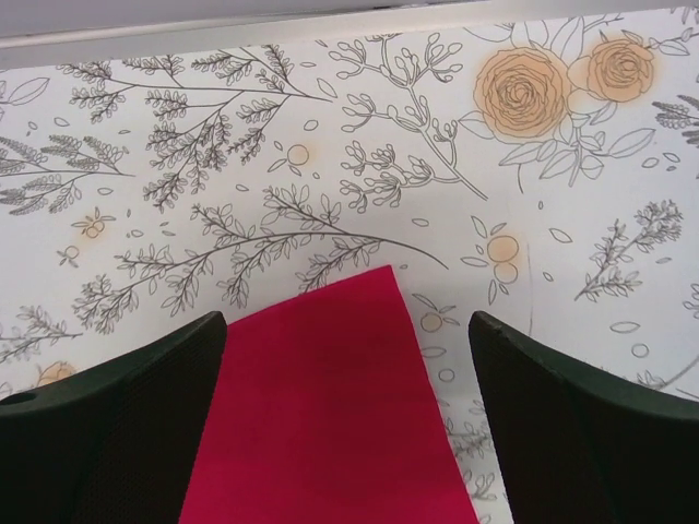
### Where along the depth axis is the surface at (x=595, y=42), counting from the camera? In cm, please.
17.6 centimetres.

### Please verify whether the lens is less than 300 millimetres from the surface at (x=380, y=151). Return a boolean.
True

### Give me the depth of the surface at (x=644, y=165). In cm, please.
17.4 centimetres.

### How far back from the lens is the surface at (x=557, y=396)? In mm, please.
86 millimetres.

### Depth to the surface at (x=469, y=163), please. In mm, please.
178 millimetres.

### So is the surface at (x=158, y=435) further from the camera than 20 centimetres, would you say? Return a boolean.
False

